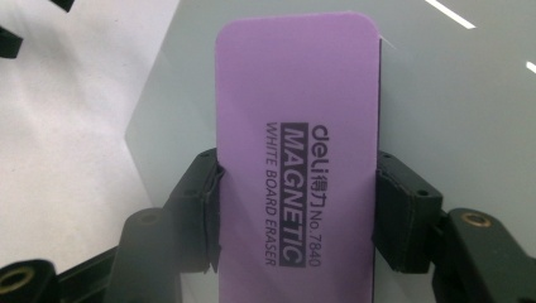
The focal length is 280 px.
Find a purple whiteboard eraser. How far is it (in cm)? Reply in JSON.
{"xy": [298, 61], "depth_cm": 8.1}
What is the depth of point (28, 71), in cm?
26.3
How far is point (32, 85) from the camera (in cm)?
25.5
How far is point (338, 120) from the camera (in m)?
0.081
